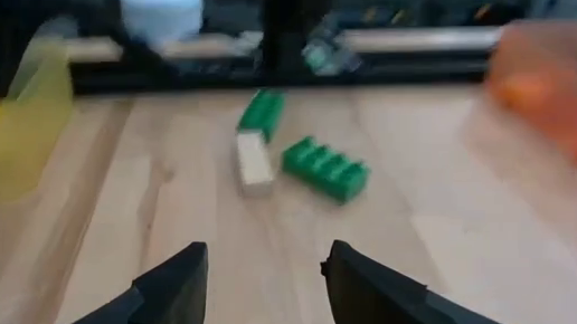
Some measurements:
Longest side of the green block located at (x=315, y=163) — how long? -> around 0.064 metres
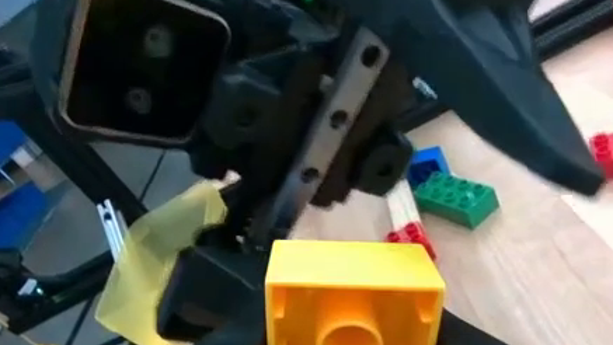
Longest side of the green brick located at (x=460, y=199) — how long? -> around 0.066 metres
